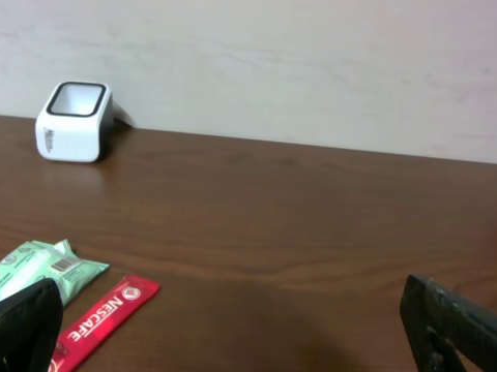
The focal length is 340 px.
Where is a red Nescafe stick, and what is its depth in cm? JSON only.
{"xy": [136, 289], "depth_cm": 29.5}
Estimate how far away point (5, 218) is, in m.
0.370
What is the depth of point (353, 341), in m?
0.277
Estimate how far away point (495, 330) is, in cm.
6.0
